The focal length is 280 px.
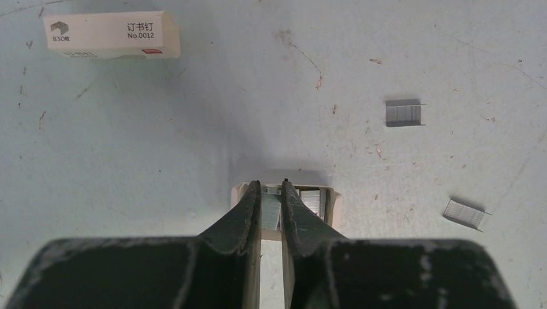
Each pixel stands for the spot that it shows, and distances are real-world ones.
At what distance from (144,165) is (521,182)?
0.24 metres

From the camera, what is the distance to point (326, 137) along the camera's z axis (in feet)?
0.56

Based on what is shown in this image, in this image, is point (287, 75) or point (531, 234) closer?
point (287, 75)

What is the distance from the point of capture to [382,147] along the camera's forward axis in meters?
0.17

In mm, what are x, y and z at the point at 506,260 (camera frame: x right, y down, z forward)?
(158, 72, 188)

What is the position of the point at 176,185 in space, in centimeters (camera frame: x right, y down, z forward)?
(-6.2, 1.9, 17.3)

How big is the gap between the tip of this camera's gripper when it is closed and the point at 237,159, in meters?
0.04

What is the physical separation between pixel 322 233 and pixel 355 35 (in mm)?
129

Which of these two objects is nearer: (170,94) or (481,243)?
(170,94)

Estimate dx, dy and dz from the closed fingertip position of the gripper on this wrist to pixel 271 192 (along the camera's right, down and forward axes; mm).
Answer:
(-1, 5, 21)

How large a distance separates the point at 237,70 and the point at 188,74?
2.9 cm

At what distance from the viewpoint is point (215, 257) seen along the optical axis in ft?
0.12

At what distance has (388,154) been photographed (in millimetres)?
174

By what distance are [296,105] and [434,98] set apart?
8.5 cm

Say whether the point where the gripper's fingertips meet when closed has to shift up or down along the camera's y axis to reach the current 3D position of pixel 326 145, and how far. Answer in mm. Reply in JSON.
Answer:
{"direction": "up", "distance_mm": 24}

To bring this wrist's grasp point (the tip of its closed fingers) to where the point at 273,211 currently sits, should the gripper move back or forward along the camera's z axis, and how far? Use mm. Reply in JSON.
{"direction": "forward", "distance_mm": 19}

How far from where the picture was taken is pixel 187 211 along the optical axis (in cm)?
17.6

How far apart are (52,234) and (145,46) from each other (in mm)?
137

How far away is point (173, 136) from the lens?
16.8cm

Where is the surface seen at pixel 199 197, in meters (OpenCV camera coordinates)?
(-0.047, 0.026, 0.175)

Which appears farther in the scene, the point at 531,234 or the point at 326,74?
the point at 531,234

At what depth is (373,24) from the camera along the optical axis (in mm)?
162

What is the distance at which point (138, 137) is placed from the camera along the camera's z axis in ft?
0.55

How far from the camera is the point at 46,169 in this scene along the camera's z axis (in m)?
0.17

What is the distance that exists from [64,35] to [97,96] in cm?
4.1
